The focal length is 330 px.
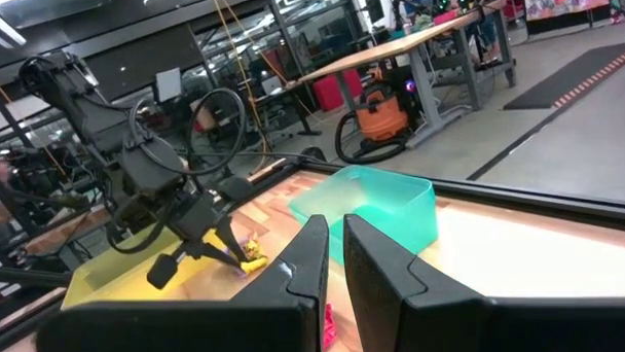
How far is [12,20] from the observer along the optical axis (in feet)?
12.20

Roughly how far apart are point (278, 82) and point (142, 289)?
4.36 metres

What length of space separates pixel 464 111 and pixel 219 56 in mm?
3098

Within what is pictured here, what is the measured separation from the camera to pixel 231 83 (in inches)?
177.23

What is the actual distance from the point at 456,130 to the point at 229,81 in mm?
2949

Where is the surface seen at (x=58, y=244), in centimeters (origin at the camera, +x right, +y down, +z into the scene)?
(-117.4, 31.6, 151.9)

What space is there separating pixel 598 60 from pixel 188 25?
14.883 ft

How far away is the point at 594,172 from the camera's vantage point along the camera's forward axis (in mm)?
1776

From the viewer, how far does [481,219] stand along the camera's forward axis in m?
0.39

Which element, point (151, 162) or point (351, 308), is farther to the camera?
point (151, 162)

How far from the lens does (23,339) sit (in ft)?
1.97

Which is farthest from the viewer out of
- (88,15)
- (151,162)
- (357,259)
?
(88,15)

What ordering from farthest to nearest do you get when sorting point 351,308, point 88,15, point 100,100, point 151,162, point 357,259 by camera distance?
point 88,15 → point 100,100 → point 151,162 → point 351,308 → point 357,259

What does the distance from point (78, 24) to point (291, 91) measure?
2.70 metres

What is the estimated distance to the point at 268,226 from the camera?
1.981 feet

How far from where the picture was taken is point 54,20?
12.670ft

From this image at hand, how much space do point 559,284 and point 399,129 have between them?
320.5 centimetres

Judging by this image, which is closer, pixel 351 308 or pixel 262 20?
pixel 351 308

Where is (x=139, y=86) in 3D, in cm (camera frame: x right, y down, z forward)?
(-218.5, -112.1, 418.7)

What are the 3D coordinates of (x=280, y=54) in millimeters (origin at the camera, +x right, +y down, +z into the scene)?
(-445, -1666, 4581)

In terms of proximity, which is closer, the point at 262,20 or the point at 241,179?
the point at 241,179

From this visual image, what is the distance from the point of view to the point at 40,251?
1.48 metres

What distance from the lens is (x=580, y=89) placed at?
108.23 inches
